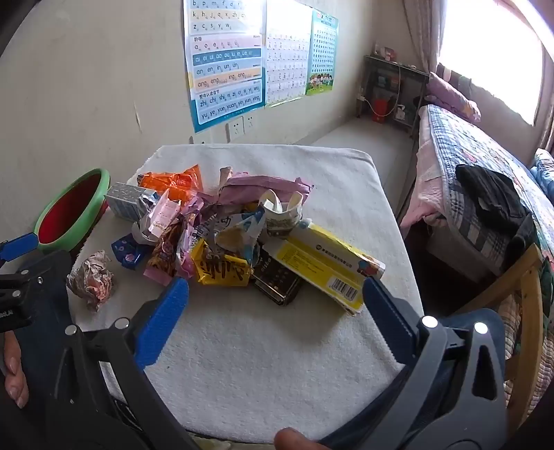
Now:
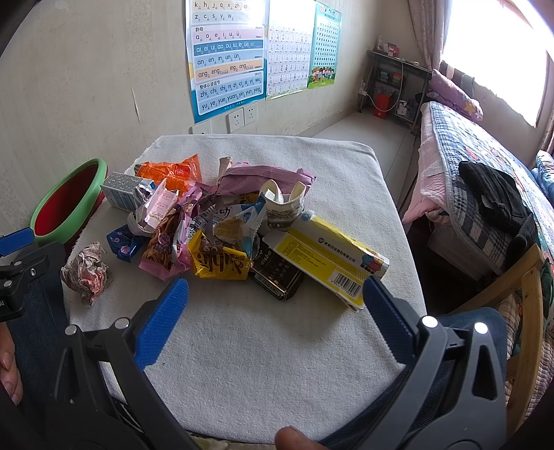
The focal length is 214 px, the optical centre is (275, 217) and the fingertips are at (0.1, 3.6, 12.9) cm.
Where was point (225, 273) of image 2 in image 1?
[227, 280]
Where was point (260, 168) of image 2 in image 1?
[259, 178]
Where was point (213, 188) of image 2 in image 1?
[214, 198]
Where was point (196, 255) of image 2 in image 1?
[199, 262]
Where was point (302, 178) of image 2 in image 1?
[300, 187]
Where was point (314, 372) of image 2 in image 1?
[314, 374]
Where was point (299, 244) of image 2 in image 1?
[298, 251]
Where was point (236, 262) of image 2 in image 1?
[237, 269]
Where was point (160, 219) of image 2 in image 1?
[164, 228]
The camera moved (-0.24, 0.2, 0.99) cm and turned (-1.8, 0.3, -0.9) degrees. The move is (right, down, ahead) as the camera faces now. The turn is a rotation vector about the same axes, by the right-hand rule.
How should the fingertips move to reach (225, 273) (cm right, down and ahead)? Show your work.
Match in image 1: (227, 280)
Lens distortion: small
With the camera's turn undone = (227, 280) rotated by (1.8, -0.3, 0.9) degrees = (225, 272)
Disparity in y = 272 - 273 = -1 px, too small to triangulate
Depth ~ 21.3 cm
Right of the camera ~ -5.2 cm
Down from the camera ~ 5.9 cm
Offset = (right, down, depth) - fingertips = (-5.2, 5.9, 21.3) - (0.1, 3.6, 12.9) = (-5.3, 2.3, 8.4) cm
Between the fingers? no
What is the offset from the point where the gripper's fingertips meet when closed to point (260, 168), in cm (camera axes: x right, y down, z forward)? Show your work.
Match in image 1: (259, 178)
Lens distortion: small
With the camera's turn undone = (259, 178) rotated by (1.8, -0.3, 0.9) degrees = (258, 171)
Disparity in y = 171 - 168 = 3 px, too small to triangulate
Depth ~ 27.0 cm
Right of the camera = (x - centre x) * depth / focal length = (260 - 275) * 27.0 / 214 = -1.9 cm
Down from the camera = (y - centre y) * depth / focal length = (168 - 217) * 27.0 / 214 = -6.2 cm
Offset = (right, down, depth) - fingertips = (-1.9, -6.2, 27.0) - (0.1, 3.6, 12.9) = (-2.0, -9.8, 14.1) cm
Between the fingers? no
